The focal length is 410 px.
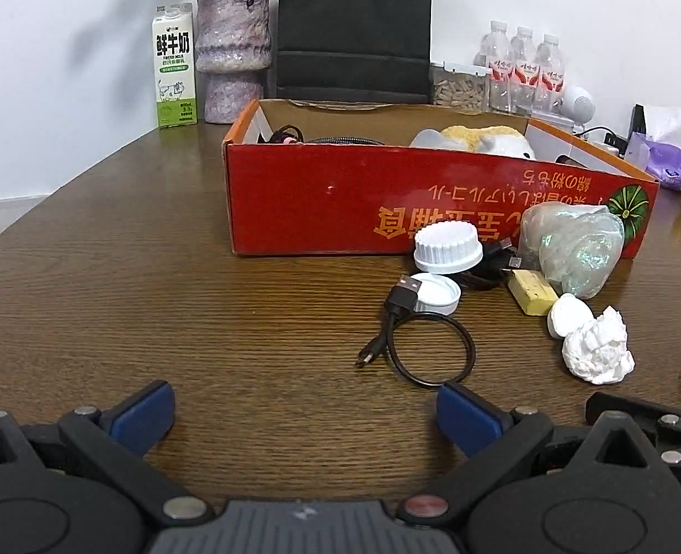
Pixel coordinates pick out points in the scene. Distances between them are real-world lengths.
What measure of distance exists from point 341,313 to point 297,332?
0.028 meters

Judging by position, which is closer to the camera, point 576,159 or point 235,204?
point 235,204

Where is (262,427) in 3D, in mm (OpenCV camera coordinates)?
(-29, 58, 150)

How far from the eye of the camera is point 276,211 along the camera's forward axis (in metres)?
0.242

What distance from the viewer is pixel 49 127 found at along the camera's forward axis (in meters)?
0.746

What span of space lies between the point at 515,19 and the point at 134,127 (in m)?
0.841

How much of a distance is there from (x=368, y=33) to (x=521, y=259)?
543 millimetres

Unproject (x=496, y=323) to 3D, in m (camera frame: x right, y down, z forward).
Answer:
(0.085, 0.025, 0.213)

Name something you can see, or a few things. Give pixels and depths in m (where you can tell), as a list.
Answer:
- brown wooden table (90, 290): 0.220 m
- shiny crumpled bag (574, 248): 0.211 m
- white lid (437, 290): 0.217 m
- red cardboard box (337, 193): 0.239 m
- milk carton (173, 67): 0.627 m
- looped black USB cable (425, 345)

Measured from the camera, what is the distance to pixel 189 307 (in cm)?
21.3

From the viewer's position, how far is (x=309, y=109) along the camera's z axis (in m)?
0.427

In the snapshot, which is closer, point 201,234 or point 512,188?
point 512,188

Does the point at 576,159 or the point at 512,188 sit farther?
the point at 576,159

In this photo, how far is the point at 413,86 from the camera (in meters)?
0.651

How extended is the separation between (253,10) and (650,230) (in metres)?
0.664

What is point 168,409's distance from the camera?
13.3 centimetres

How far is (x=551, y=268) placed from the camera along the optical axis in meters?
0.222

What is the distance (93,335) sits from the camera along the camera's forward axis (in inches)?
7.32
